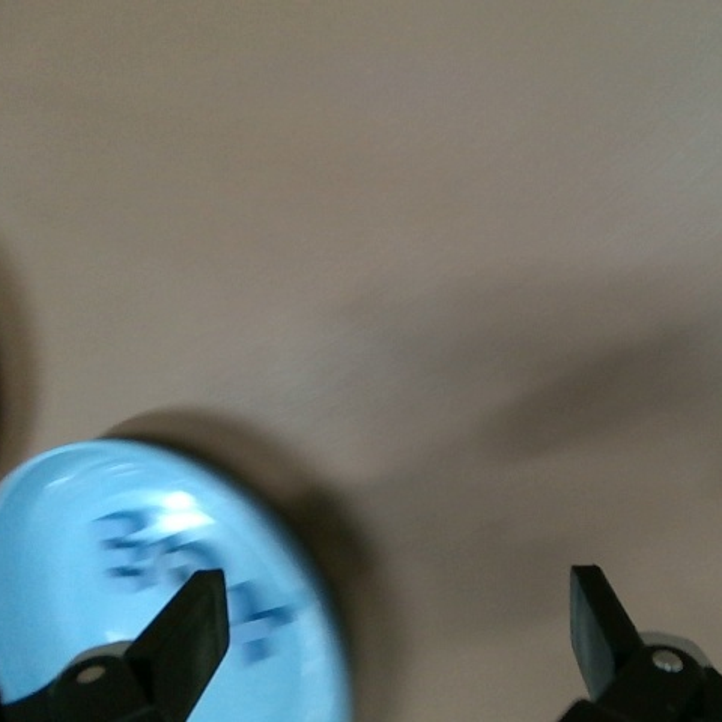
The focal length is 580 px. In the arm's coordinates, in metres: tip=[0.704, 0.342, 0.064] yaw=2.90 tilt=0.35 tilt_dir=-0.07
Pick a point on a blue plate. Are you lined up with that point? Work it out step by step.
Blue plate: pixel (94, 533)
Spot straight below the gripper: (465, 493)
Error right in the image ≈ -0.176 m
Error up in the image ≈ -0.037 m
Image right, in the arm's axes = (cos(yaw), sin(yaw)) = (cos(2.90), sin(2.90)) = (-0.971, 0.239)
Image up, in the arm's axes = (-sin(yaw), cos(yaw)) = (-0.239, -0.971)
Move = error right × image right + error up × image up = -0.176 × (-0.971, 0.239) + (-0.037) × (-0.239, -0.971) = (0.180, -0.006) m
Goal = tip + move = (0.704, 0.342) + (0.180, -0.006) = (0.884, 0.336) m
Length of the move = √(0.180² + (-0.006)²) = 0.180 m
Lined up (within 0.02 m)? 0.180 ≥ 0.02, so no
